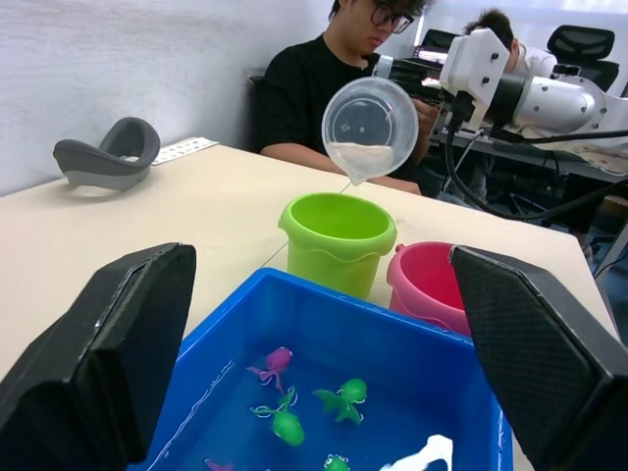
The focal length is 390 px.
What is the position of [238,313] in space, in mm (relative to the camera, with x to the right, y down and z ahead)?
(-51, 54, 273)

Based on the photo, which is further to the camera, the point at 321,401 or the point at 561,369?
the point at 321,401

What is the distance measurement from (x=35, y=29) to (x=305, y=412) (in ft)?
2.016

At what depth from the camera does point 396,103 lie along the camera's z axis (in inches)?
13.42

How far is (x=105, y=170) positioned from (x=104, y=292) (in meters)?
0.560

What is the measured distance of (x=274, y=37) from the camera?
1026 millimetres

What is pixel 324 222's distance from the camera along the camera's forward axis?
1.363 ft

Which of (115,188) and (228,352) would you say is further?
(115,188)

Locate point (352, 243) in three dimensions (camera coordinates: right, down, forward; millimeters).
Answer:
(37, 6, 343)

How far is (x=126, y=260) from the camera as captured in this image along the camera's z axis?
0.253ft

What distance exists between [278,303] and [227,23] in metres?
0.782

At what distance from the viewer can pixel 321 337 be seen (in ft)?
0.996

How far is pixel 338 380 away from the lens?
0.298 m

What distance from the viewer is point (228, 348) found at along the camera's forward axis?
0.270 metres

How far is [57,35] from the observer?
0.554 meters

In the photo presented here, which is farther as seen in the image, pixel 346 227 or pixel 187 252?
pixel 346 227

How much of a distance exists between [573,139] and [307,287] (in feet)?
0.902
